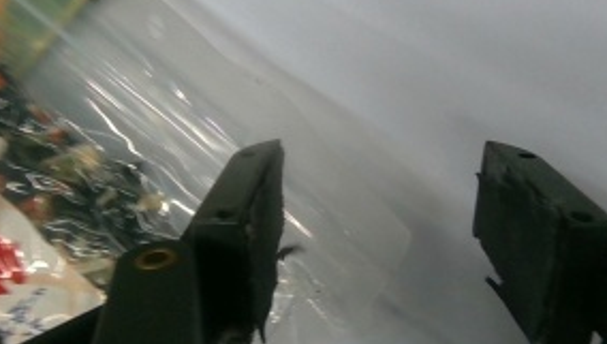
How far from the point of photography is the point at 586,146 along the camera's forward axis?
12.4 centimetres

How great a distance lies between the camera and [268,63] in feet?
0.517

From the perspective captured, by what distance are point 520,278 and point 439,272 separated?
47 mm

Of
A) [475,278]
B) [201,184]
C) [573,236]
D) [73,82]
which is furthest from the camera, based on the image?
[73,82]

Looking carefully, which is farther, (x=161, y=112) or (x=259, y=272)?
(x=161, y=112)

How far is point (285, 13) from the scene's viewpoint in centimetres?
16.2

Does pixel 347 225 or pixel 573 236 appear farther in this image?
pixel 347 225

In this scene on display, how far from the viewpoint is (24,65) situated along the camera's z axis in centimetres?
17.6

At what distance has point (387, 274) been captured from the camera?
0.128 meters

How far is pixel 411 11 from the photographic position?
0.150 m

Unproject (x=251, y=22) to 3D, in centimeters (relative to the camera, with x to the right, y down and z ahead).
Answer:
(-1.8, -5.3, 16.5)

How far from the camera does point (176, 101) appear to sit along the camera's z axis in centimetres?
16.3

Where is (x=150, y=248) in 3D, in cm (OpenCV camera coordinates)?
(-2.3, 1.1, 7.2)

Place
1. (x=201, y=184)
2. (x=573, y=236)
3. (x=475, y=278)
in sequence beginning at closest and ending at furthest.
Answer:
(x=573, y=236)
(x=475, y=278)
(x=201, y=184)

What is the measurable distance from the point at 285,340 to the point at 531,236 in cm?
7.8

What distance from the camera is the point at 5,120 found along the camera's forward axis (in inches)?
5.97

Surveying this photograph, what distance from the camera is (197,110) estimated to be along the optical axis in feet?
0.523

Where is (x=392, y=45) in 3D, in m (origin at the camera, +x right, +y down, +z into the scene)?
(0.029, -0.041, 0.148)

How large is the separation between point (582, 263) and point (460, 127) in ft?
0.237

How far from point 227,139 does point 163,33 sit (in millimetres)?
53

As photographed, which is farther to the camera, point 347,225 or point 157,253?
point 347,225

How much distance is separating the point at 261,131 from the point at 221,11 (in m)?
0.051
